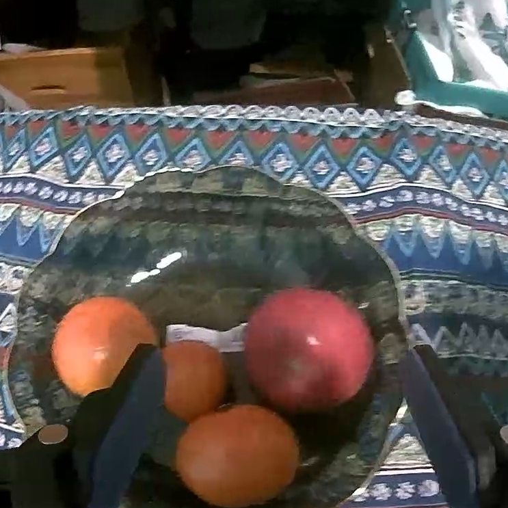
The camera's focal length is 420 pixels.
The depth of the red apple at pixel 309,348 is 20.6 cm.
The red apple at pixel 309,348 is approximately 7.0 cm in width.
